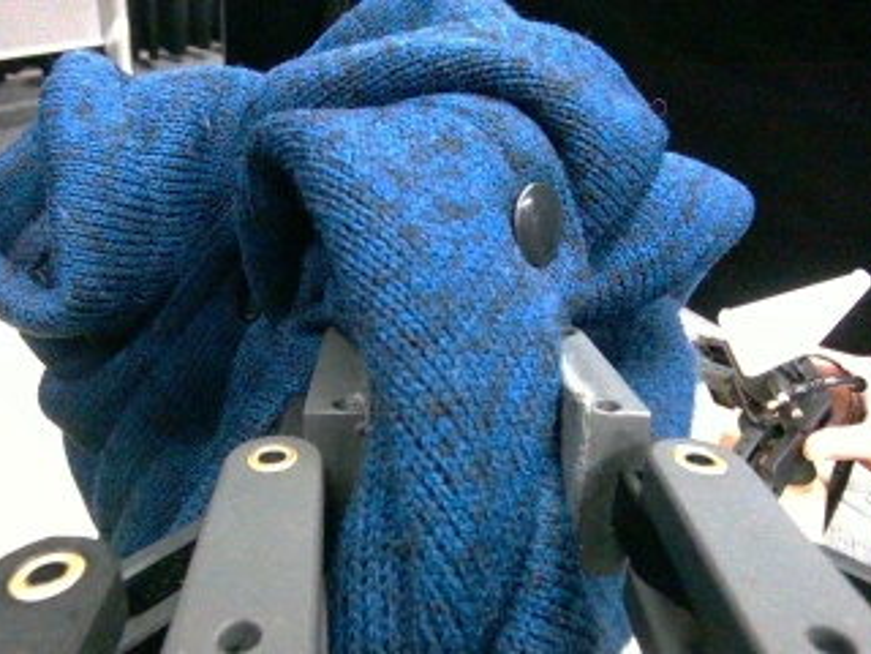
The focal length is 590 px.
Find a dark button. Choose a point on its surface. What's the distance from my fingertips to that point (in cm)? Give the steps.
Where the fingertips would meet: pixel (448, 366), depth ~ 11.4 cm
Dark button: pixel (537, 222), depth ~ 8.5 cm
Forward = object depth - fingertip depth = 8.5 - 11.4 = -2.9 cm
Right of the fingertips ~ 1.1 cm
Down from the fingertips ~ -2.3 cm
Straight-line distance = sqrt(forward**2 + right**2 + down**2) = sqrt((-2.9)**2 + 1.1**2 + (-2.3)**2) = 3.9 cm
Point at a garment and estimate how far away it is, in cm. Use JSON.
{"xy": [434, 314], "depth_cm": 7.4}
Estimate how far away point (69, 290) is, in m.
0.096
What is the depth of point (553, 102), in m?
0.087
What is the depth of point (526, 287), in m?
0.081
